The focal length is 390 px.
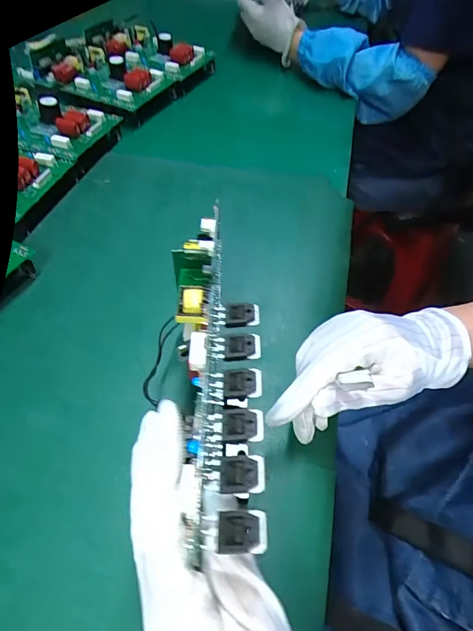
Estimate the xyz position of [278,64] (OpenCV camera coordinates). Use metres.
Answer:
(0.075, -0.446, 0.701)

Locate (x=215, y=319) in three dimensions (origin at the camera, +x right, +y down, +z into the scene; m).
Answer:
(-0.012, 0.002, 0.235)

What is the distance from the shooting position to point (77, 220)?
1.501ft

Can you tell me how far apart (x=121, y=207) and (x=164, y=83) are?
0.876 feet

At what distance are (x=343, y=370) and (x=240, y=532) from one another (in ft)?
0.432

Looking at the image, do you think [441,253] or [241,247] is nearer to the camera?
[241,247]

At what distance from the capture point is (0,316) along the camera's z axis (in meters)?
0.369

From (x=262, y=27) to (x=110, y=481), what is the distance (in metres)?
0.769

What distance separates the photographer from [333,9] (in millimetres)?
991

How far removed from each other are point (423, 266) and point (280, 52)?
3.641ft

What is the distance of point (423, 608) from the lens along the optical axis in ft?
1.017

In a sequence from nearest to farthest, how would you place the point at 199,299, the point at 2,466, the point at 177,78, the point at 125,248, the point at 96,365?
the point at 199,299, the point at 2,466, the point at 96,365, the point at 125,248, the point at 177,78

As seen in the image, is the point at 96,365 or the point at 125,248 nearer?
the point at 96,365

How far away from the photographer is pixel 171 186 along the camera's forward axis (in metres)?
0.512

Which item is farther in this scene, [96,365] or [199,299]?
[96,365]

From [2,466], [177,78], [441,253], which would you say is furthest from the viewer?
[441,253]

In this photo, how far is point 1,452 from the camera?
11.73 inches

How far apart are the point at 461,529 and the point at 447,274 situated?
5.214ft

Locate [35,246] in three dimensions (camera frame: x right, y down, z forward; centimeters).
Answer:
(-21.7, -7.4, 42.5)

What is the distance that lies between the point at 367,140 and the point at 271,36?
0.250 meters

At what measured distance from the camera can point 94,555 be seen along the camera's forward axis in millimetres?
258

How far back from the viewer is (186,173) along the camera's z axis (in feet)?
1.719

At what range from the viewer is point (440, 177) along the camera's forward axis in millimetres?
790
